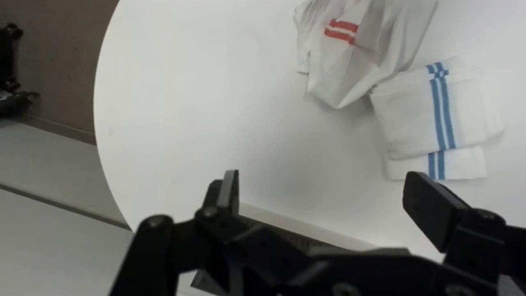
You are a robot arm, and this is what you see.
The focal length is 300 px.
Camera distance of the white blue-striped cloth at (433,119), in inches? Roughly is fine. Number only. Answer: 20
